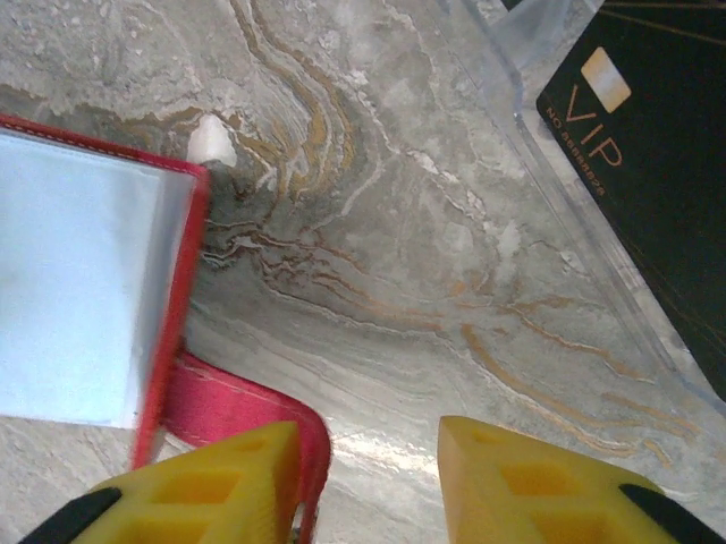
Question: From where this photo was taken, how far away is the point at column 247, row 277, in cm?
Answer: 15cm.

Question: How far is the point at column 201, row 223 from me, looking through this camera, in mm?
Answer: 155mm.

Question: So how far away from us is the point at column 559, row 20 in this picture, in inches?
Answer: 4in.

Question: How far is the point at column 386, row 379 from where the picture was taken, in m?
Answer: 0.14m.

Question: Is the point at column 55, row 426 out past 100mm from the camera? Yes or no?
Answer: Yes.

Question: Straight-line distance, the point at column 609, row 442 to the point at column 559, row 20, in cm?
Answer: 11cm.

